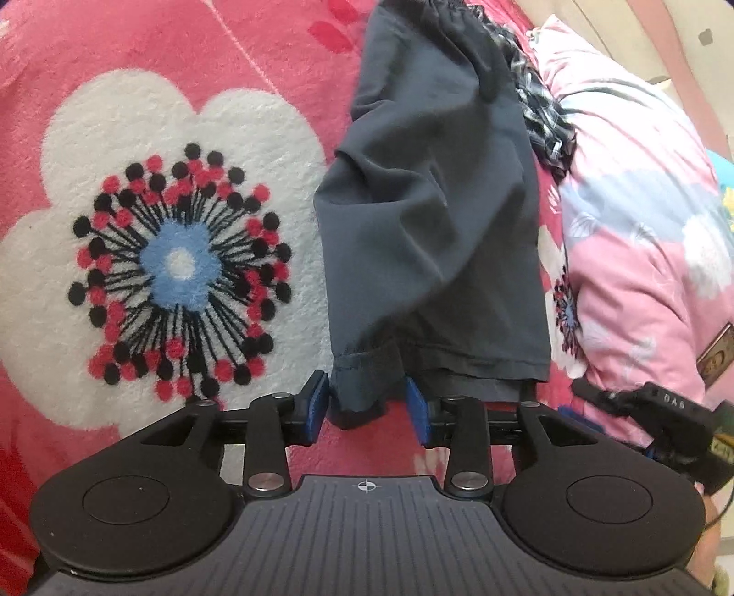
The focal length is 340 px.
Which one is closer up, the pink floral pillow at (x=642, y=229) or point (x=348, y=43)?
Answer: Point (x=348, y=43).
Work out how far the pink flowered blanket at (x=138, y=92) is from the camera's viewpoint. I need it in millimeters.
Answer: 147 millimeters.
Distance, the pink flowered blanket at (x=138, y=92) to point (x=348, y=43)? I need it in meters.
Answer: 0.214 meters.
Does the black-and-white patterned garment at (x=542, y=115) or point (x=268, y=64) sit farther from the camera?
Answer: The black-and-white patterned garment at (x=542, y=115).
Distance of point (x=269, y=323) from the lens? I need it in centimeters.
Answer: 19.1 centimeters.
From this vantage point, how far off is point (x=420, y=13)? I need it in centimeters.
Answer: 27.9 centimeters.
